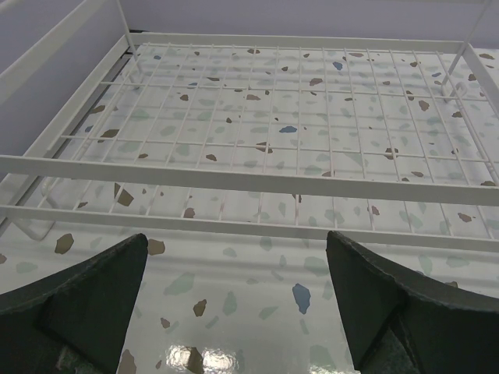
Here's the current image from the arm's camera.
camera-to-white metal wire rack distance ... 322 millimetres.
